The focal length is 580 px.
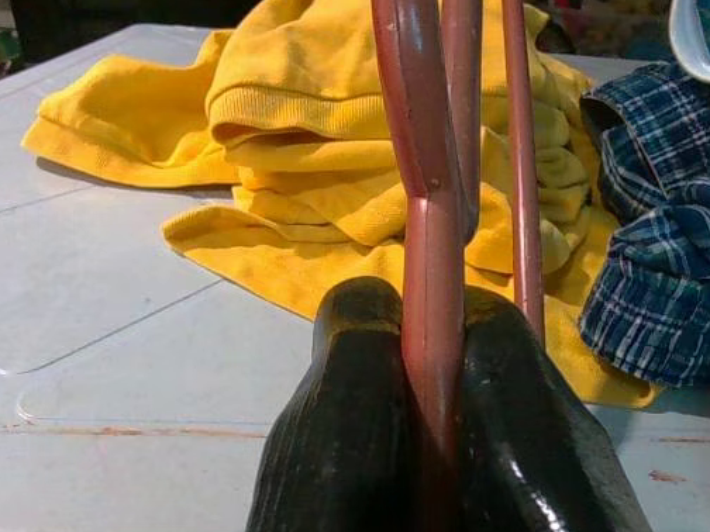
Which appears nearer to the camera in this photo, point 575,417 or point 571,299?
point 575,417

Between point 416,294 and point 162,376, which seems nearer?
point 416,294

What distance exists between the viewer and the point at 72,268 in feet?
0.753

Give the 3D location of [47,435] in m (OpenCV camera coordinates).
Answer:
(-0.084, 0.046, 0.156)

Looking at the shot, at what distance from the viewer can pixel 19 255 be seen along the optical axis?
9.27 inches

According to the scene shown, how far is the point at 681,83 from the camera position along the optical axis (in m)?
0.251

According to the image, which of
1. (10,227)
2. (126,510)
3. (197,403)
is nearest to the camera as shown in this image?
(126,510)

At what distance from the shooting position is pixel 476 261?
0.225 metres

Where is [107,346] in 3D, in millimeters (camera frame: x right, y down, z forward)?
(-82, 27, 190)

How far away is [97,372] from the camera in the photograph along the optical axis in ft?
0.589

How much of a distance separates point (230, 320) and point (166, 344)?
24 mm

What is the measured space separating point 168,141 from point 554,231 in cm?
20.9

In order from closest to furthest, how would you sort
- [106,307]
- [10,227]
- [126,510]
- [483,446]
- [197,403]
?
[483,446], [126,510], [197,403], [106,307], [10,227]

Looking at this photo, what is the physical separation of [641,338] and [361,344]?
13.6 cm

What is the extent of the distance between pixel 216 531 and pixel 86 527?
30 mm

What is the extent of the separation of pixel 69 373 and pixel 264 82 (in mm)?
135

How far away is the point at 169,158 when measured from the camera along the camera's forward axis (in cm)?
31.0

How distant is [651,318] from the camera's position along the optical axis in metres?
0.171

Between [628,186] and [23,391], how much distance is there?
0.252 m

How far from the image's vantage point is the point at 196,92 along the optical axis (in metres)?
0.315

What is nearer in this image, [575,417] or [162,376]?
[575,417]

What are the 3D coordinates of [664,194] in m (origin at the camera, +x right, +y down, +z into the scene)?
(0.137, -0.032, 0.245)

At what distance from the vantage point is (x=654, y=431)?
0.173m
